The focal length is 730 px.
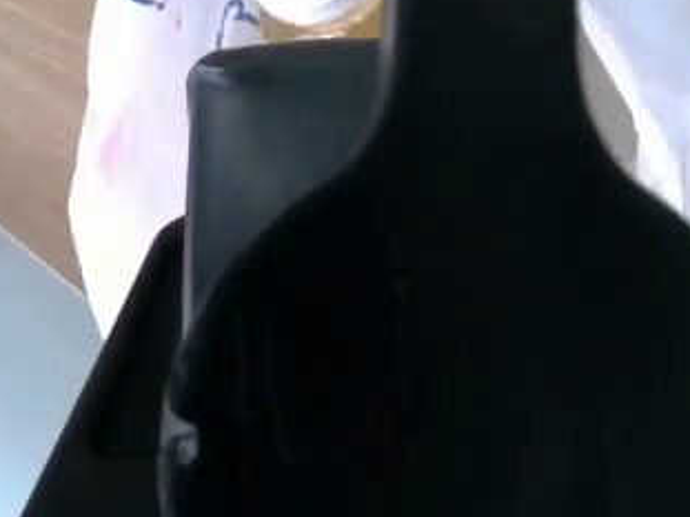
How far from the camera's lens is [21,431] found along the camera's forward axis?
130.6 centimetres

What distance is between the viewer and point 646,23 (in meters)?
0.191

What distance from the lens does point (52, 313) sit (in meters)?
1.354

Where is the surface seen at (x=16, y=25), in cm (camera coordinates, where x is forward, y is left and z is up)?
(48.2, 22.7, 16.2)

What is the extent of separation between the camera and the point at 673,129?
18.9 centimetres

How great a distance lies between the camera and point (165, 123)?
209 mm

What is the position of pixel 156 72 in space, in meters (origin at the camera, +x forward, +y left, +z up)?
(0.203, 0.054, 0.053)

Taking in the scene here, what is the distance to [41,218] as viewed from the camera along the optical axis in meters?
0.421

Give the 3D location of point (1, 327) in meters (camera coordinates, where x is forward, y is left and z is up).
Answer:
(1.395, 0.695, -0.138)

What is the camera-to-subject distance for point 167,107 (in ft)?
0.690

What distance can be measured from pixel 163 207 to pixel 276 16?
65 millimetres

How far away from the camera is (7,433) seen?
51.93 inches

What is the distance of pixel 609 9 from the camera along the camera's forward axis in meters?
0.185
